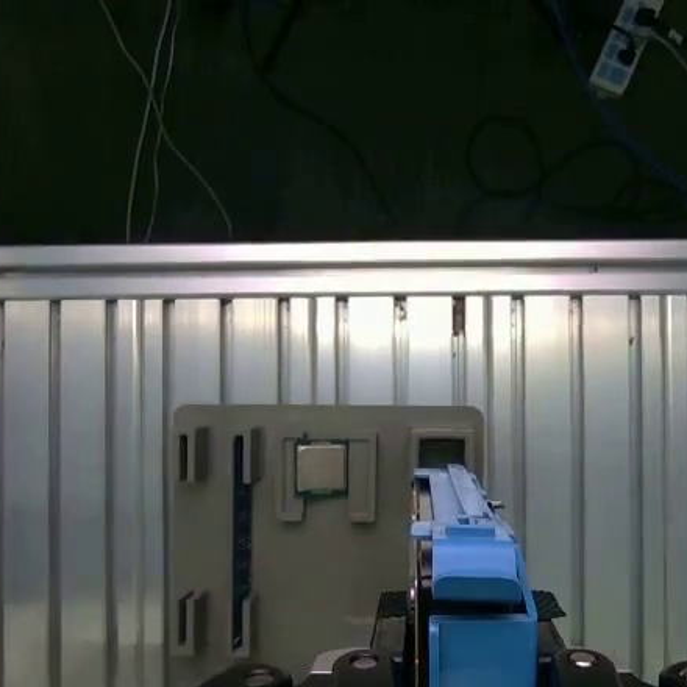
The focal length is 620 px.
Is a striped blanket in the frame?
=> no
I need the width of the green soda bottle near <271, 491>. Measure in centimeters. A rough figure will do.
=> This photo doesn't show any green soda bottle.
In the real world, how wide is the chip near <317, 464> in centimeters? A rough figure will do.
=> about 3cm
